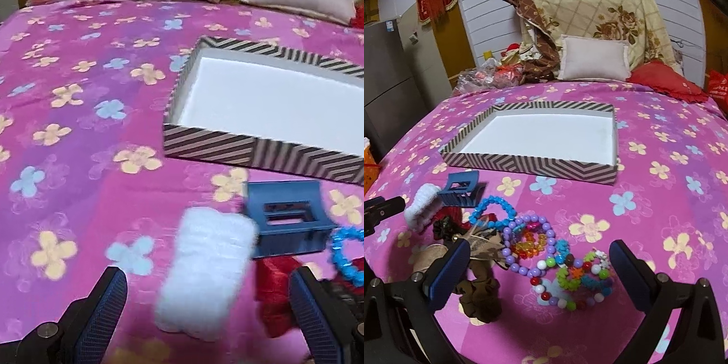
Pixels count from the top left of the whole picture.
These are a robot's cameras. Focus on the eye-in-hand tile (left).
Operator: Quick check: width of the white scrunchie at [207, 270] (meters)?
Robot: 0.044 meters
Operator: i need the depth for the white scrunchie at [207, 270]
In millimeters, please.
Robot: 164 millimeters
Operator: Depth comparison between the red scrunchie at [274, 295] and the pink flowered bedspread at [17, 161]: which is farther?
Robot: the pink flowered bedspread
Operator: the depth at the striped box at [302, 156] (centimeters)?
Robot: 24.7 centimeters
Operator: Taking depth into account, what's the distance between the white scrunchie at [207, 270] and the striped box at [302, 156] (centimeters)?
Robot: 14.0 centimeters
